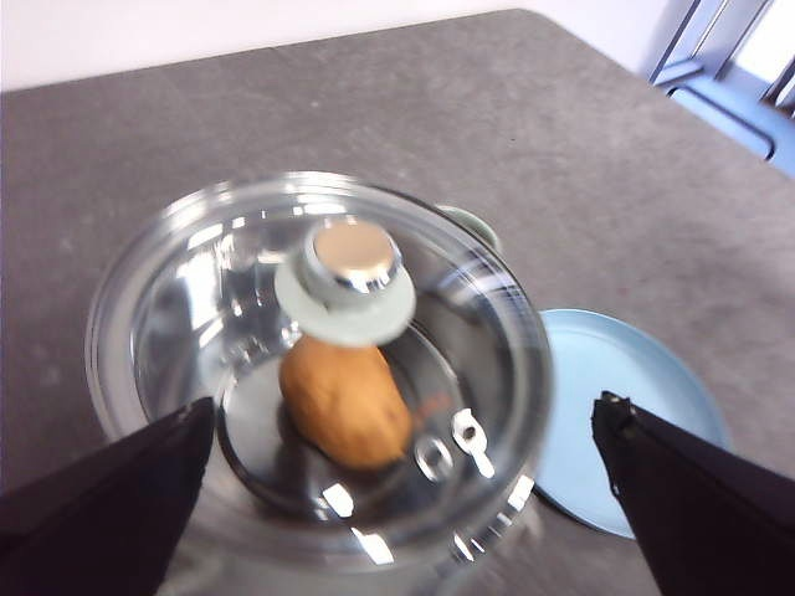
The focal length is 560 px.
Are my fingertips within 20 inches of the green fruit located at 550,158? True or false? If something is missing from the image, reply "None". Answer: None
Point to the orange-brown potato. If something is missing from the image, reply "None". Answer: 345,399
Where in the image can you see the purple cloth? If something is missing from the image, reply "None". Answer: None
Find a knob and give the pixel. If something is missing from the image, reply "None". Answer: 353,268
